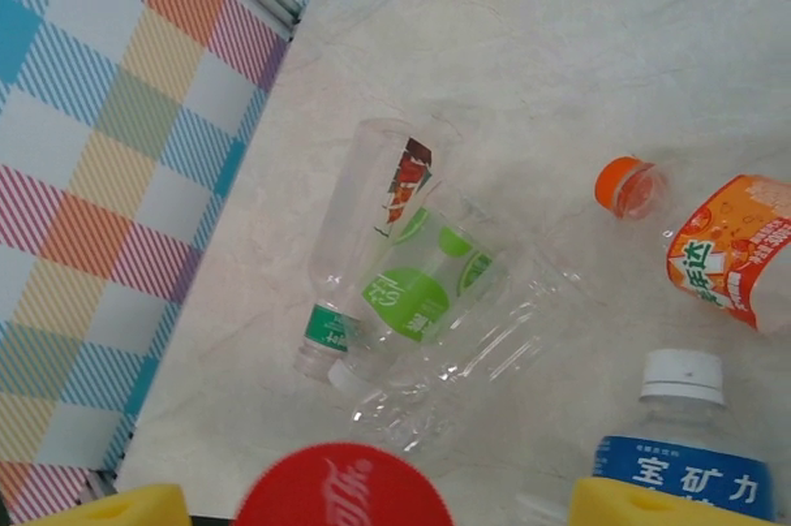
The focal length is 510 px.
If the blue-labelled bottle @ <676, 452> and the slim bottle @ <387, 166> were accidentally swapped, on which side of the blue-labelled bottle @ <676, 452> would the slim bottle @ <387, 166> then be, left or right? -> right
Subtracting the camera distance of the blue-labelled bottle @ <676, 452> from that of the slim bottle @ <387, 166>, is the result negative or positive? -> positive
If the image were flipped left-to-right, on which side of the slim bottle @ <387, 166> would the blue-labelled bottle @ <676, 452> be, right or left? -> left
